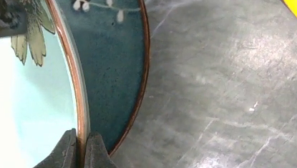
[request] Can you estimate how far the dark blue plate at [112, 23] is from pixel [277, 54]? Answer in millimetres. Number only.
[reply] 103
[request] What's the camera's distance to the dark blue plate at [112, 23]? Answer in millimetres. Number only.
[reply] 213
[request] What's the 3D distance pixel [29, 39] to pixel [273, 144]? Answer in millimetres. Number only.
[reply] 156
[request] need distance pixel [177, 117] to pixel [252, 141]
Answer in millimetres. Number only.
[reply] 48
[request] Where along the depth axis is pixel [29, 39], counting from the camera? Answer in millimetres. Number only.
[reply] 178
